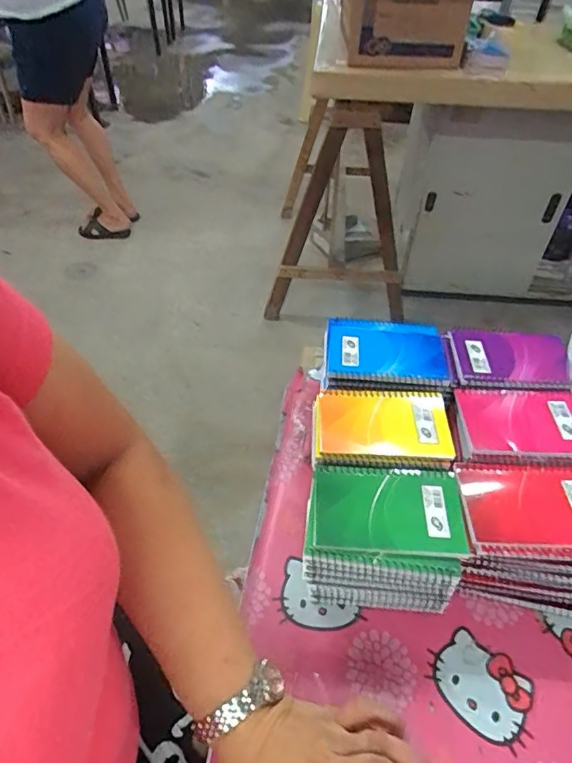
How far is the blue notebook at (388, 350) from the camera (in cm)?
58.4
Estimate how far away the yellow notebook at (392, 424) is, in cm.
51.7
